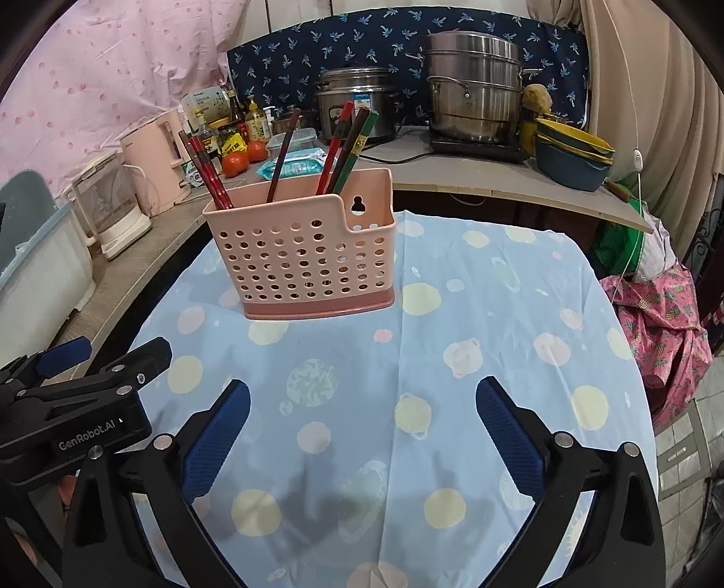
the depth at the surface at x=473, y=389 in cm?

23.9 cm

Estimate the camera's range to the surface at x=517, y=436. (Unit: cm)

6.7 cm

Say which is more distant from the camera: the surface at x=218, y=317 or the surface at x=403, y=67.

the surface at x=403, y=67

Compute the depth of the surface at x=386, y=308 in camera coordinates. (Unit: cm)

32.0 cm

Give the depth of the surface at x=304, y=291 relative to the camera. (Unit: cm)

29.4 cm

